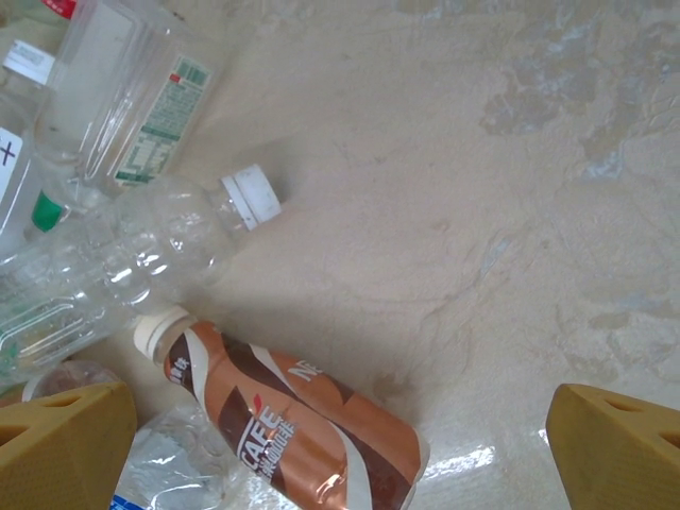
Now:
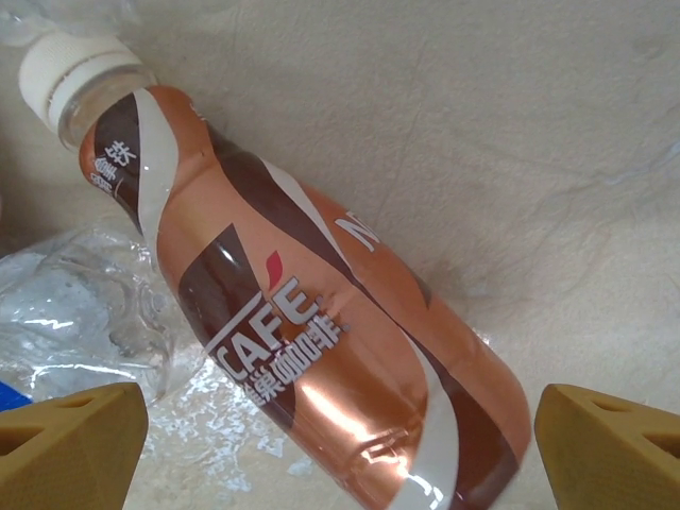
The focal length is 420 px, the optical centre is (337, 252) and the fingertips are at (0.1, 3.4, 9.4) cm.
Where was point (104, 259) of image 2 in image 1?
[183, 421]
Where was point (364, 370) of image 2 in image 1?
[310, 447]
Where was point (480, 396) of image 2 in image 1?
[377, 446]
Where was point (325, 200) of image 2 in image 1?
[286, 358]
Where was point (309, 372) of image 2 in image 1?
[284, 454]
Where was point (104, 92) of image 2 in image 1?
[172, 334]
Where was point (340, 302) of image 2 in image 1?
[292, 412]
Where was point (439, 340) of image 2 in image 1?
[349, 421]
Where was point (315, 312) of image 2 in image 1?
[280, 420]
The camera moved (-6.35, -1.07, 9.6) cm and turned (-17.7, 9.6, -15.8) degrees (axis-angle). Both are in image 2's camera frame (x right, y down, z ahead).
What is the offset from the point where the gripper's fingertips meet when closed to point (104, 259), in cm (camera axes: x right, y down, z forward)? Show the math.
Match in image 1: (183, 421)
Lens distortion: small, but there's too little parallax to triangulate reliably
Depth by eye ≈ 12.8 cm
Right of the camera = (x - centre x) × depth / focal length = (104 - 337) × 12.8 / 420 = -7.1 cm
Down from the camera = (y - centre y) × depth / focal length = (259 - 252) × 12.8 / 420 = 0.2 cm
Offset = (right, down, depth) - fingertips = (-7.1, 0.2, 12.8) - (0.1, 3.4, 9.4) = (-7.2, -3.2, 3.4) cm
Would closing now pinch that exact spot? no
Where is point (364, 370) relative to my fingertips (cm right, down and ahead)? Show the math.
Match in image 1: (310, 447)
Lens distortion: small
Without the rotation = (310, 447) rotated by (17.7, -9.6, 15.8) degrees = (211, 287)
Shift in x = 211 - 364 = -153 px
Pixels from centre = 211 - 337 = -126 px
Depth = (focal length × move right - pixels from centre × move ahead) / shift = (420 × (-6.35) - (-126) × 9.6) / (-153) = (-2667 - (-1209.6)) / (-153) = -1457.4 / (-153) = 9.5 cm
Right of the camera = (x - centre x) × depth / focal length = (364 - 337) × 9.5 / 420 = 0.6 cm
Down from the camera = (y - centre y) × depth / focal length = (370 - 252) × 9.5 / 420 = 2.7 cm
Offset = (right, down, depth) - fingertips = (0.6, 2.7, 9.5) - (0.1, 3.4, 9.4) = (0.5, -0.7, 0.1) cm
Would closing now pinch that exact spot? yes
